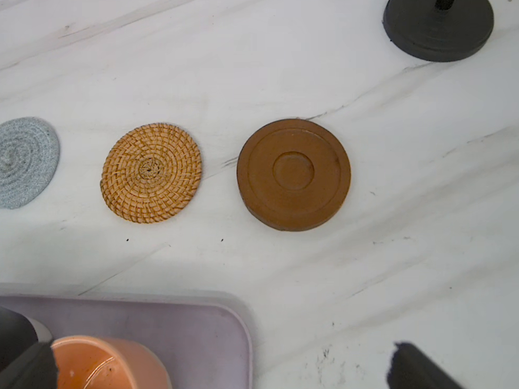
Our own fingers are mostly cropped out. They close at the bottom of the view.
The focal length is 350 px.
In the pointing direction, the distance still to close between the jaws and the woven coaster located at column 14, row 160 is 29.1 cm.
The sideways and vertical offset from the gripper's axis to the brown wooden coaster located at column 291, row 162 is 6.6 cm right and 6.4 cm down.
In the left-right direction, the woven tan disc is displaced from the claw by 7.6 cm left.
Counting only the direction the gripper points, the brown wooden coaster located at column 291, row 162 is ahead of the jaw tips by 25.4 cm.
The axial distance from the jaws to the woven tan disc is 26.1 cm.
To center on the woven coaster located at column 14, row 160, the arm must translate left.
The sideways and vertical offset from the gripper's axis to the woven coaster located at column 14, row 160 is 23.4 cm left and 8.1 cm down.
